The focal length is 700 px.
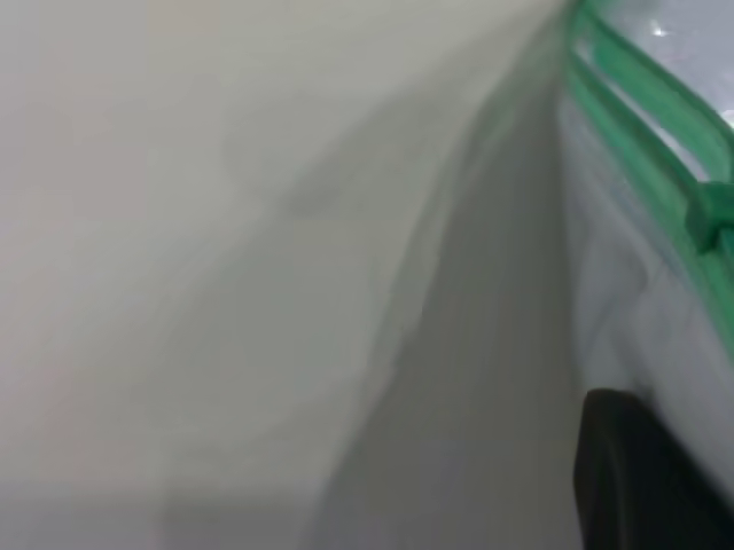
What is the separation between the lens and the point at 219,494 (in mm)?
150

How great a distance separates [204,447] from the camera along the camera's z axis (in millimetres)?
152

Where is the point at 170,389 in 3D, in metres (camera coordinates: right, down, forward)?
(-0.045, 0.023, 0.155)

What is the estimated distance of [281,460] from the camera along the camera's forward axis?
0.511ft

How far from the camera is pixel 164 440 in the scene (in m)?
0.15

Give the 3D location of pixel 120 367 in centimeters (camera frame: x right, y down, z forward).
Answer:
(-5.5, 1.8, 15.3)

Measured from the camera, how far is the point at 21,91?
168 millimetres

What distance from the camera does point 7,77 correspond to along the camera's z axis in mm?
168

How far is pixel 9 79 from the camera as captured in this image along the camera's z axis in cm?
16.8

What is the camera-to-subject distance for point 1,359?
5.82 inches

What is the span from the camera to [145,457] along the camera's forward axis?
0.488 feet

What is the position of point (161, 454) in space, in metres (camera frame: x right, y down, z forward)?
(-0.045, 0.036, 0.150)
